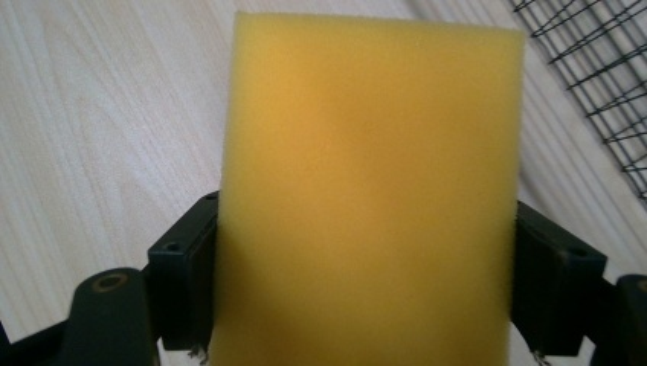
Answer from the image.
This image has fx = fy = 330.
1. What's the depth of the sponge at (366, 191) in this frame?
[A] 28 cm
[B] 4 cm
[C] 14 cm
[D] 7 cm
D
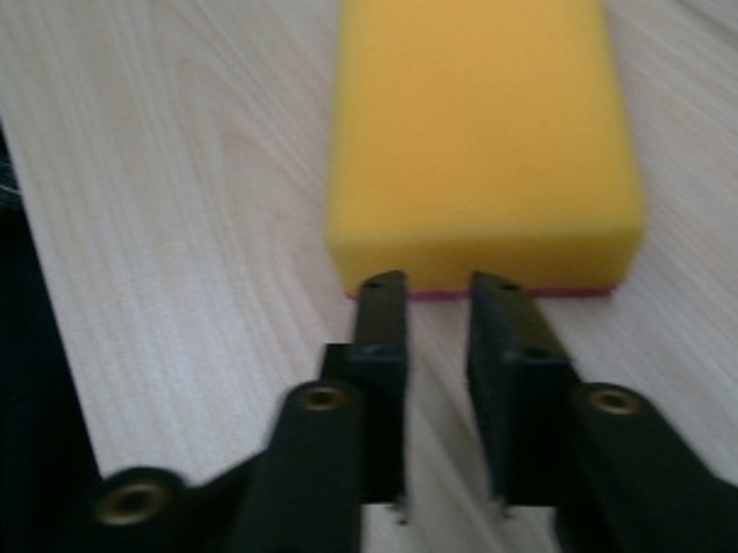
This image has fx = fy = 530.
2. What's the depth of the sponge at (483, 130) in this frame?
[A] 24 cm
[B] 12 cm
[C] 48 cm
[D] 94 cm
B
